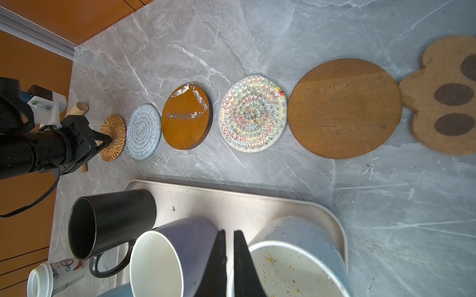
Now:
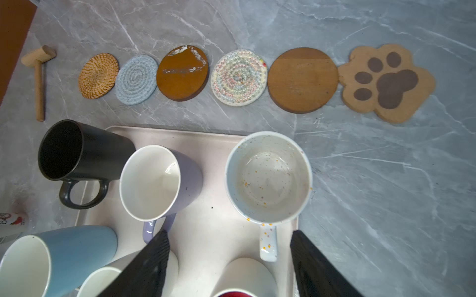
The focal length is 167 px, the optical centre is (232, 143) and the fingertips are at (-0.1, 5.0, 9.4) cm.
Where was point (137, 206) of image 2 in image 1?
[149, 293]
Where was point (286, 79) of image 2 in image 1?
[314, 111]
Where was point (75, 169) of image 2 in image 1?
[95, 248]
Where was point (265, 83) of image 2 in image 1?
[285, 119]
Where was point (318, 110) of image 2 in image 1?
[370, 153]
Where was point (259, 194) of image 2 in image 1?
[290, 277]
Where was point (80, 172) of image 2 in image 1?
[102, 246]
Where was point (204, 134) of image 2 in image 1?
[217, 191]
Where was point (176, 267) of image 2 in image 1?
out of view
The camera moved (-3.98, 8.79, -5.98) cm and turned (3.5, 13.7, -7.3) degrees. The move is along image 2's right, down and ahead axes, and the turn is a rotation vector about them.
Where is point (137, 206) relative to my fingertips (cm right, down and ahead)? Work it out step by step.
Match in image 1: (149, 293)
Lens distortion: small
Without the rotation = (149, 293) rotated by (-3.5, -13.7, 7.3) degrees = (57, 327)
Shift in y = 327 − 206 = 121 px
Pixels from centre = 327 − 143 = 184 px
Depth = (focal length × move down − pixels from centre × move ahead) / shift = (167 × 8.79 − 184 × (-5.98)) / 121 = (1467.93 − (-1100.32)) / 121 = 2568.25 / 121 = 21.2 cm
Right of the camera ≈ -12.1 cm
Down from the camera ≈ 7.5 cm
Offset = (right, down, depth) − fingertips = (-12.1, 7.5, 21.2) − (-0.1, 5.0, 9.4) = (-12.0, 2.5, 11.8) cm
If I closed now, would that point be between the fingertips? no
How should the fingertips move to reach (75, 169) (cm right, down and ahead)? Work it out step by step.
Match in image 1: (95, 248)
Lens distortion: small
Without the rotation = (95, 248) rotated by (-3.5, -13.7, 7.3) degrees = (-20, 270)
Shift in y = 270 − 169 = 101 px
Pixels from centre = 270 − 143 = 127 px
Depth = (focal length × move down − pixels from centre × move ahead) / shift = (167 × 8.79 − 127 × (-5.98)) / 101 = (1467.93 − (-759.46)) / 101 = 2227.39 / 101 = 22.1 cm
Right of the camera ≈ -20.7 cm
Down from the camera ≈ 3.2 cm
Offset = (right, down, depth) − fingertips = (-20.7, 3.2, 22.1) − (-0.1, 5.0, 9.4) = (-20.6, -1.8, 12.7) cm
If I closed now, would that point be between the fingertips? no
